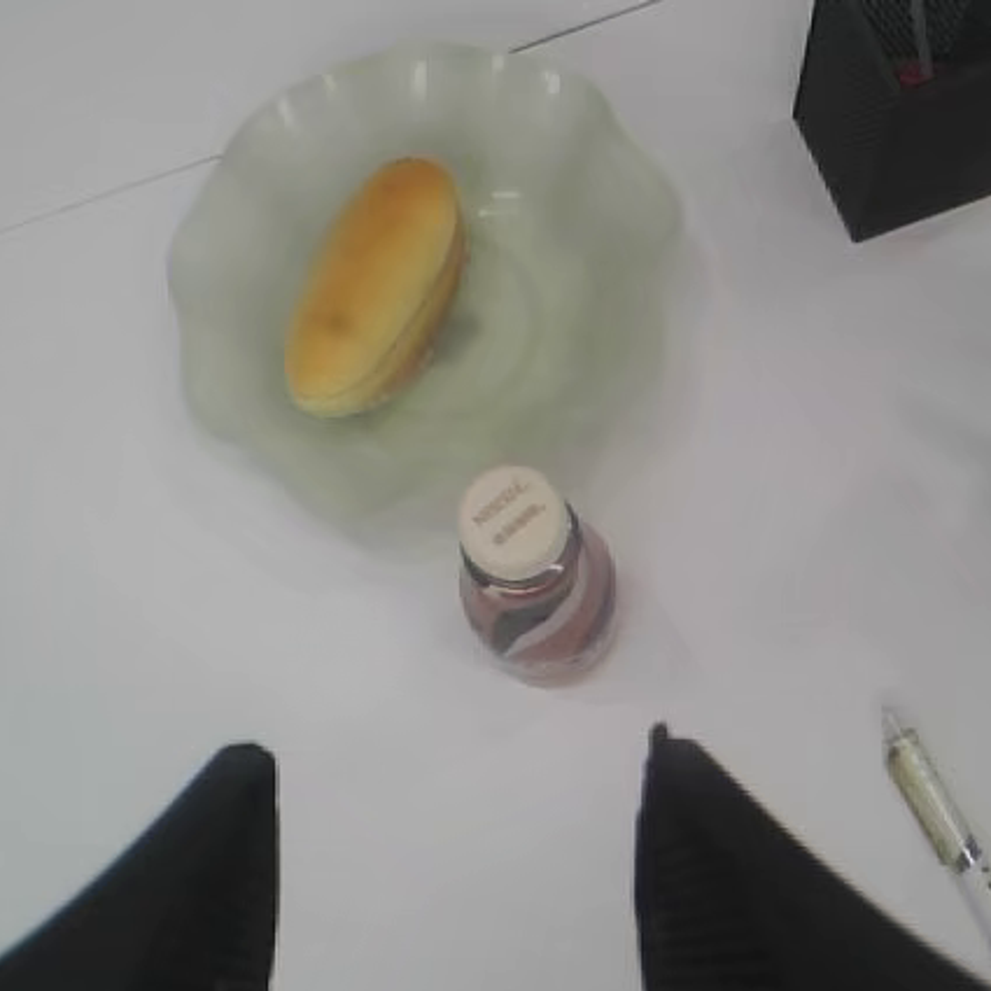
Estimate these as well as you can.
The pen holder located at <908, 141> is out of line with the gripper, and to fix that it must be moved in the image to the left.
Carrying the plate located at <544, 355> to the bread located at <383, 273> means a horizontal move to the left in the frame.
The pen holder located at <908, 141> is the target; the vertical direction the plate located at <544, 355> needs to travel in the image is up.
